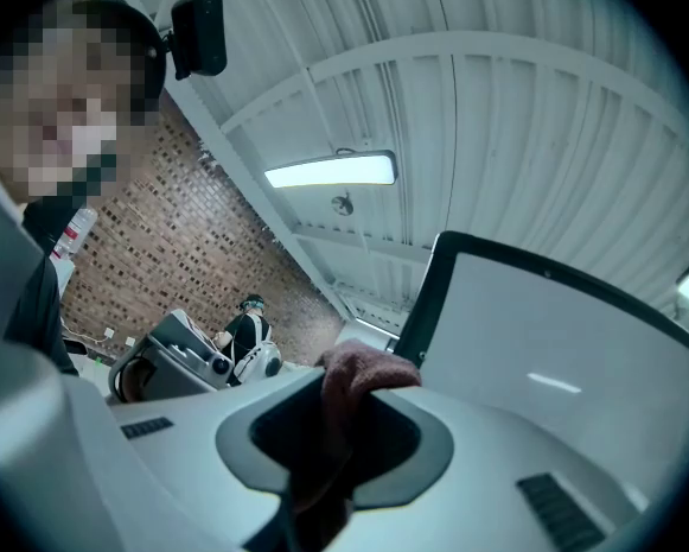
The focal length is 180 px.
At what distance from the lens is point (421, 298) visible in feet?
0.42

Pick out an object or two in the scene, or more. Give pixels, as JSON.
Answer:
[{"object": "cloth", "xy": [357, 376]}]

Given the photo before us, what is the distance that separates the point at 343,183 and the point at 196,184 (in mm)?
1502

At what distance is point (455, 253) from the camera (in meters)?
0.13

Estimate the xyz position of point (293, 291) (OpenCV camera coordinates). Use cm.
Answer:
(-87.6, 26.4, 299.2)

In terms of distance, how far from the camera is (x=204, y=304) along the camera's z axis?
175.9cm

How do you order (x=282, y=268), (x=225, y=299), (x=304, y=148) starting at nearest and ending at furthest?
(x=304, y=148) < (x=225, y=299) < (x=282, y=268)

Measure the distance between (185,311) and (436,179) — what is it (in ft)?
8.90

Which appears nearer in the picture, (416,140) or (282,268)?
(416,140)

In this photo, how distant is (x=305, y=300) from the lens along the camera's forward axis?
3331 mm

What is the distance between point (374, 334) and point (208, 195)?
440.3 cm

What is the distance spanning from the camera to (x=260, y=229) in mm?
2149

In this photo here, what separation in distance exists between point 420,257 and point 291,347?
2.91 m

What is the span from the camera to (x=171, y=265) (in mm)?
1357

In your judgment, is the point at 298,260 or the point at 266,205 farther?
the point at 298,260

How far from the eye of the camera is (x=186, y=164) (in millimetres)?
1197

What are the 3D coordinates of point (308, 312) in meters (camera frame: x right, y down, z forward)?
(-0.719, 0.745, 3.531)

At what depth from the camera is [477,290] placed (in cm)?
11.6
